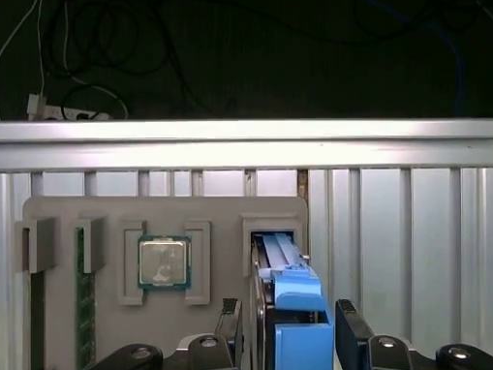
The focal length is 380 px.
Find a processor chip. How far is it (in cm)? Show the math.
Position in the image: (163, 254)
Endpoints: (164, 236), (164, 288)
Size in the image = 288 - 236 = 52 px
True size: about 3.6 cm
Depth = focal length * true size / size in the image = 380 * 3.6 / 52 = 26.3 cm
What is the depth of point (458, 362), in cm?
10.1
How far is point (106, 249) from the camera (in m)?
0.27
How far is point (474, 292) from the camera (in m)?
0.30
